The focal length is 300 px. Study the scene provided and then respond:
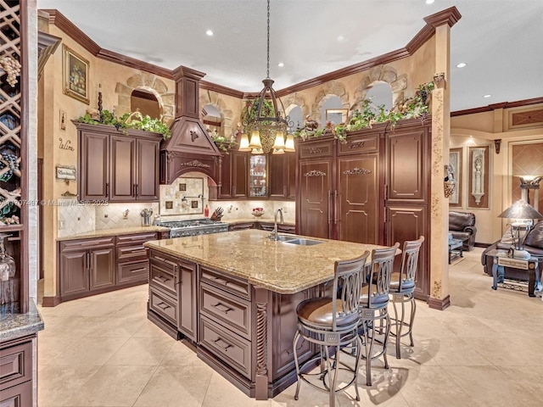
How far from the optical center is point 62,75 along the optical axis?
4.18m

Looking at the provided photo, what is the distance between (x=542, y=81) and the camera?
6375 millimetres

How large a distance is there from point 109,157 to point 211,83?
8.96ft

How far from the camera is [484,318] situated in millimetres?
3824

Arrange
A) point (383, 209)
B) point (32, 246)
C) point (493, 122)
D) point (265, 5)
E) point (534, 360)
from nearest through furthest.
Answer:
1. point (32, 246)
2. point (534, 360)
3. point (265, 5)
4. point (383, 209)
5. point (493, 122)

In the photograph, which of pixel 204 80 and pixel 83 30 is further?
pixel 204 80

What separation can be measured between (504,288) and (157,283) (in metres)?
5.42

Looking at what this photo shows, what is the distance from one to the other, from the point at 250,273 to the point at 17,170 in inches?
59.1

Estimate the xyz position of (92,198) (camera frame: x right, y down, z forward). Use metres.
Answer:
(-2.75, -0.07, 4.63)

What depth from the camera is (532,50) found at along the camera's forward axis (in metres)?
4.92

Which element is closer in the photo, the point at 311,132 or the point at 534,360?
the point at 534,360

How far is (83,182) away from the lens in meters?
4.54

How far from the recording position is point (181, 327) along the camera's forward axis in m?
3.11

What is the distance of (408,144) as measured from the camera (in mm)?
4359

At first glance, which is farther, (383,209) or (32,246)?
(383,209)

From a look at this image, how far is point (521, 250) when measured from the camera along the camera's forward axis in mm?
4930

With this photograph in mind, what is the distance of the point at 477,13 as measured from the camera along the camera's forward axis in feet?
12.6

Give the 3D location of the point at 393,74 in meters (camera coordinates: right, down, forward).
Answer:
(2.04, -2.17, 5.05)

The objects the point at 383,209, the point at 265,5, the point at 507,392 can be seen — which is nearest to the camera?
the point at 507,392

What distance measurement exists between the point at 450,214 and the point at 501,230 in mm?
1321

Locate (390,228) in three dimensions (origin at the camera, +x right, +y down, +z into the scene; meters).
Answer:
(1.82, 0.38, 4.61)

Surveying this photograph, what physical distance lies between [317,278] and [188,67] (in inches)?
193

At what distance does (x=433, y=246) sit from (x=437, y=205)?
1.86 feet
